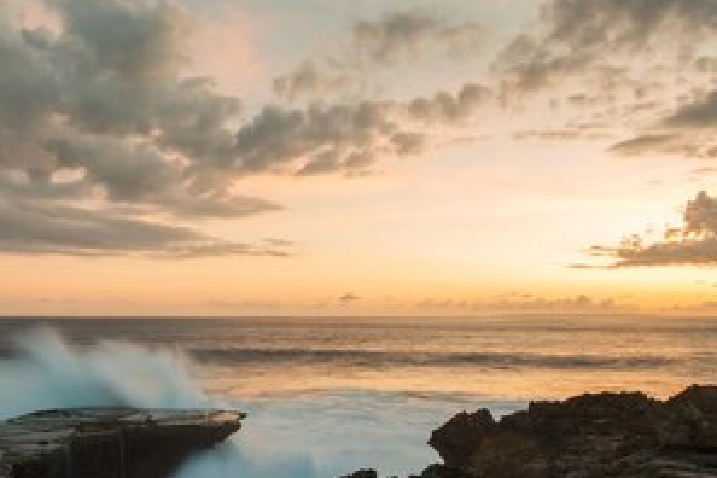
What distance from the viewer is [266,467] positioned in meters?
29.5

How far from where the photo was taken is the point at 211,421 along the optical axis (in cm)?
3043

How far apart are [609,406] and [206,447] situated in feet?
48.9

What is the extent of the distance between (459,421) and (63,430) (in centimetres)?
1371

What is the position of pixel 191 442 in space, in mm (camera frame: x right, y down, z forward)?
(-6568, 8089, 28229)

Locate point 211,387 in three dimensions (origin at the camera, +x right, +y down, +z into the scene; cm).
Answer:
(-1221, 1237, 5968)

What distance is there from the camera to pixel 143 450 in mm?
26384

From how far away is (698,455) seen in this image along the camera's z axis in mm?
18511

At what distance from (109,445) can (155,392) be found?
20.6 m

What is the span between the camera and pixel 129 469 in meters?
25.6

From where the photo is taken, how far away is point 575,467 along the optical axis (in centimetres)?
1779

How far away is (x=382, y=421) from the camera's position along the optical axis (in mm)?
42200

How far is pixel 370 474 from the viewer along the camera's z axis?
1806cm

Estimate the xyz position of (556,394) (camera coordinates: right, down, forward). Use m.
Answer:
(15.42, 12.93, 63.85)

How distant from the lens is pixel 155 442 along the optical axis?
88.7 ft

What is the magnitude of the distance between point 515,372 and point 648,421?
2486 inches
